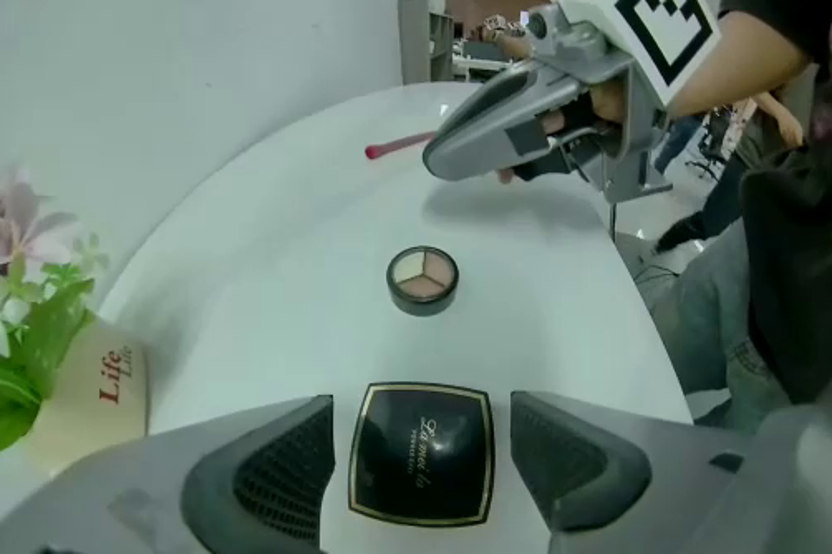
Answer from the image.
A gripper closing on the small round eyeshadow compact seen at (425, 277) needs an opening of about 4.7 centimeters.
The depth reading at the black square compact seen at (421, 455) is 9.9 centimeters.
